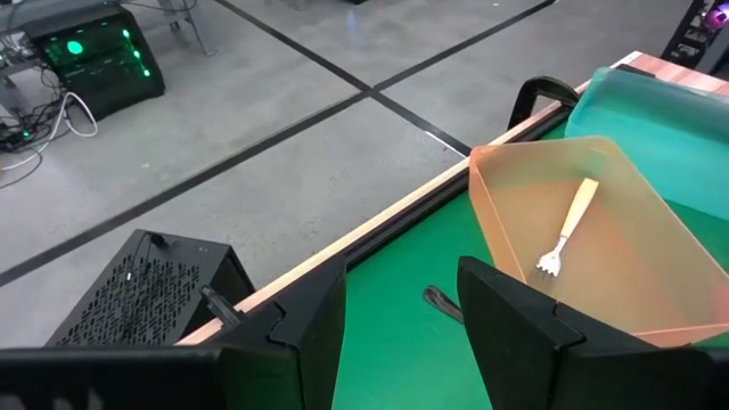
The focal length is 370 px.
**Question:** How much more remote from the camera is the surface at (522, 98) than the orange tray seen at (638, 297)? Reply in plain English.
**Answer:** 260 mm farther.

**Question:** How much more remote from the camera is the surface at (238, 294) than the surface at (403, 374)? Reply in plain English.
**Answer:** 503 mm farther.

**Question:** How much more remote from the camera is the surface at (252, 50) than the surface at (604, 391)? Reply in plain English.
**Answer:** 2565 mm farther.

**Question:** hey which is further back, the surface at (456, 74) or the surface at (366, 360)
Reply in plain English.
**Answer:** The surface at (456, 74), by depth.

